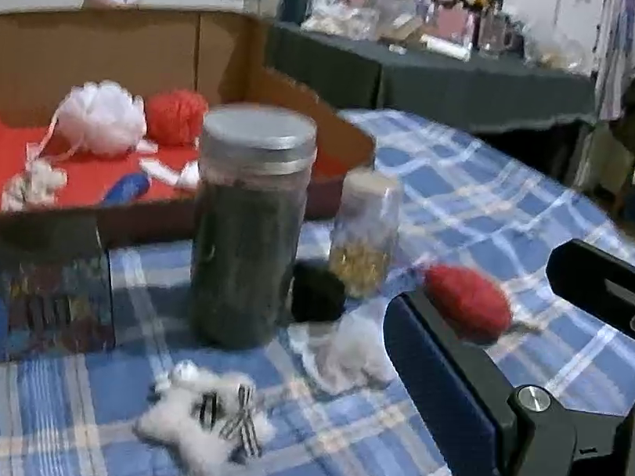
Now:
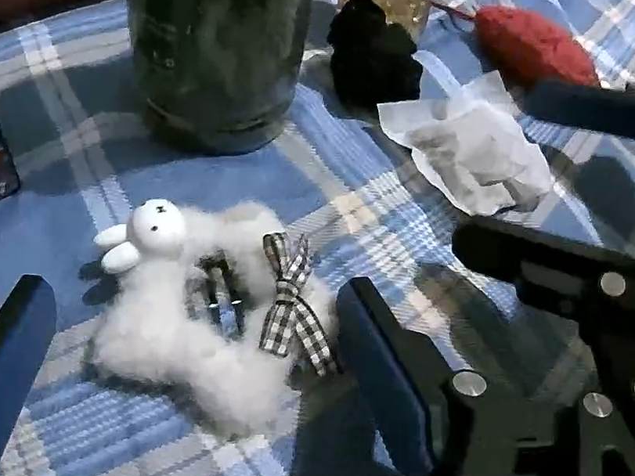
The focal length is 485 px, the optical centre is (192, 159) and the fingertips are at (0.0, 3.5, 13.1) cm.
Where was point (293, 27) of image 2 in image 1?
[279, 287]
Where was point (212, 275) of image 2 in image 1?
[206, 401]
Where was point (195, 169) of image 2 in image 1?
[214, 354]
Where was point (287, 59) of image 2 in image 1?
[275, 303]
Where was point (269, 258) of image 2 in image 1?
[239, 397]
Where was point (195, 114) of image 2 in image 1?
[219, 325]
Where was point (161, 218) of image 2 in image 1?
[185, 369]
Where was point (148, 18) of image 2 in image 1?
[202, 272]
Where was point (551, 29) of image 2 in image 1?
[476, 281]
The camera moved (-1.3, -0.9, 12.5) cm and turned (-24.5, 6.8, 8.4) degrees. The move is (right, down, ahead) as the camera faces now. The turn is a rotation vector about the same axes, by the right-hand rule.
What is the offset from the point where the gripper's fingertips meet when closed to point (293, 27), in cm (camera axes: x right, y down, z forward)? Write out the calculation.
Same point in image 1: (279, 287)
Lens distortion: small
With the camera's turn undone = (279, 287) rotated by (24.5, -6.8, -8.4) degrees = (221, 67)
Disparity in x = 221 - 293 = -72 px
Pixels from centre = 221 - 192 = 29 px
Depth = (focal length × move right - pixels from centre × move ahead) / disparity = (485 × (-1.3) - 29 × 12.5) / (-72) = (-630.5 - 362.5) / (-72) = -993 / (-72) = 13.8 cm
Right of the camera ≈ 3.0 cm
Down from the camera ≈ -3.9 cm
Offset = (right, down, depth) - fingertips = (3.0, -3.9, 13.8) - (0.0, 3.5, 13.1) = (3.0, -7.4, 0.7) cm
Would the fingertips close on that exact spot? no
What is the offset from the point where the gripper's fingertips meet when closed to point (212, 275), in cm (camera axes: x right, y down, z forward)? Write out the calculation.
Same point in image 1: (206, 401)
Lens distortion: too large to triangulate
Estimated depth ≈ 11.7 cm
Right of the camera = (x - centre x) × depth / focal length = (212 - 192) × 11.7 / 485 = 0.5 cm
Down from the camera = (y - centre y) × depth / focal length = (275 - 159) × 11.7 / 485 = 2.8 cm
Offset = (right, down, depth) - fingertips = (0.5, 2.8, 11.7) - (0.0, 3.5, 13.1) = (0.5, -0.7, -1.4) cm
Would the fingertips close on that exact spot? yes
